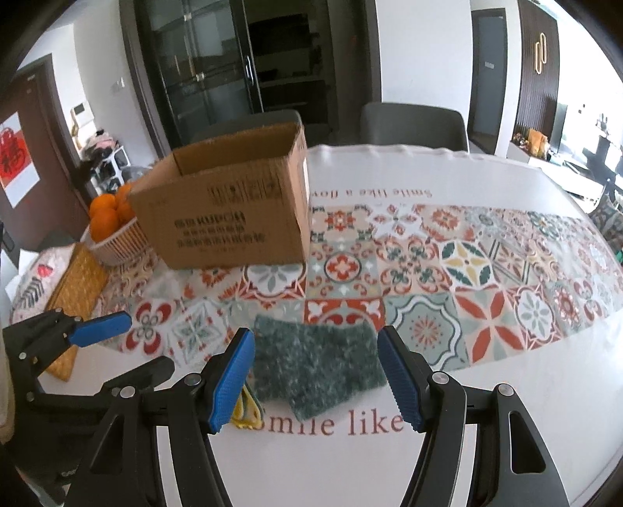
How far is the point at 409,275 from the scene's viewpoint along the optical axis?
295mm

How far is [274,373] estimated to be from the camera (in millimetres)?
200

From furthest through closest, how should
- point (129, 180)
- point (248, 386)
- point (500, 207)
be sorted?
point (129, 180) → point (500, 207) → point (248, 386)

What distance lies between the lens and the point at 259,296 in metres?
0.30

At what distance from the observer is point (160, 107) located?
114.7 cm

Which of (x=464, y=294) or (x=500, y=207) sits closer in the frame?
(x=464, y=294)

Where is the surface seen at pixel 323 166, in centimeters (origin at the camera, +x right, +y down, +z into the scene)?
(2.0, -23.6, 52.1)

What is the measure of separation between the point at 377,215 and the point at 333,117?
4.645ft

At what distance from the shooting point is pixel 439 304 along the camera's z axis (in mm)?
261

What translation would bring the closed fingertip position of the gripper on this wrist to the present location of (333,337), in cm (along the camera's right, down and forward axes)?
(1.6, 3.0, 9.4)

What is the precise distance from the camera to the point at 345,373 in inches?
7.83

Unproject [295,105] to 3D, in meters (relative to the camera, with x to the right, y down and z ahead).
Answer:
(-0.259, -2.166, 2.664)

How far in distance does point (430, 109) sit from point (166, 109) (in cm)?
166.2

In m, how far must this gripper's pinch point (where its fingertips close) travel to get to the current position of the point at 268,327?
0.11

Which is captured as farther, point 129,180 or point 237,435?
point 129,180

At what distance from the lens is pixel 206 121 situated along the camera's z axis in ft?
4.27

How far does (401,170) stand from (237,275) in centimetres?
41.0

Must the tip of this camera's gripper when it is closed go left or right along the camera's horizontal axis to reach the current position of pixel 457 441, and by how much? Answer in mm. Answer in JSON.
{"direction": "right", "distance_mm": 38}

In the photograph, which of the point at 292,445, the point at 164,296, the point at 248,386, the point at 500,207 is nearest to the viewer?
the point at 292,445

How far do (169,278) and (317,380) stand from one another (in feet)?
0.95

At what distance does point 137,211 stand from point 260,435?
1.016 ft

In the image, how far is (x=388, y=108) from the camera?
0.58m

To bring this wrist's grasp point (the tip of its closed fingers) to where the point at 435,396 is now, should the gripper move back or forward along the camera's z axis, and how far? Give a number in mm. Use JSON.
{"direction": "back", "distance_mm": 62}

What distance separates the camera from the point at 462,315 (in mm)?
246

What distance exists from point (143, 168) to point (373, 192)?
67.13 inches

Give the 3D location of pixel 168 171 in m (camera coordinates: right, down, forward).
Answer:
(-0.247, -0.163, 0.324)

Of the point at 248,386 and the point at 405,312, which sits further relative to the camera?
the point at 405,312
